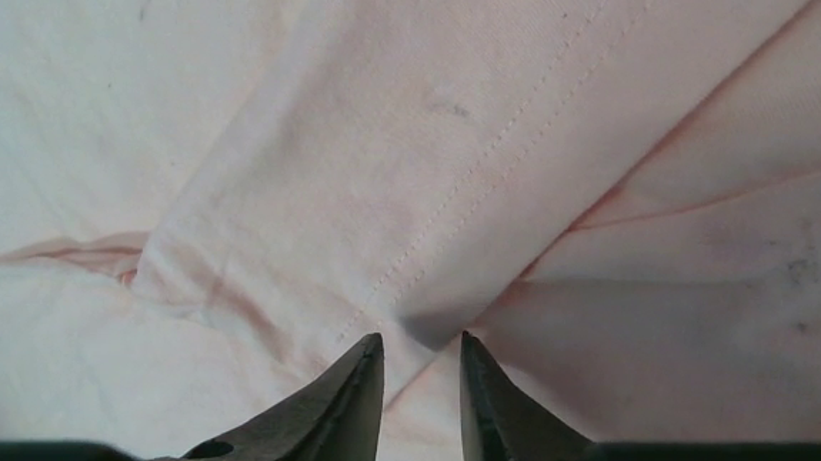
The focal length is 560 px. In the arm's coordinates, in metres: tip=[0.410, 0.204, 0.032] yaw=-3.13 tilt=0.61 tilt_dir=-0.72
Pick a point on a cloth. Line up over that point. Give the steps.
Cloth: pixel (597, 154)
Spot straight below the gripper: (447, 320)
Offset right in the picture ≈ 0.037 m
Offset up in the picture ≈ 0.053 m
Picture right, in the arm's axes = (cos(yaw), sin(yaw)) = (cos(-3.13), sin(-3.13)) = (-1.000, -0.012)
Picture up, in the arm's axes = (-sin(yaw), cos(yaw)) = (0.012, -1.000)
Move = offset right × picture right + offset up × picture up = 0.037 × (-1.000, -0.012) + 0.053 × (0.012, -1.000) = (-0.036, -0.053) m
Goal = tip + move = (0.410, 0.204) + (-0.036, -0.053) = (0.374, 0.151) m
Distance to move = √((-0.036)² + (-0.053)²) = 0.064 m
Already lined up (within 0.02 m)? 0.064 ≥ 0.02, so no
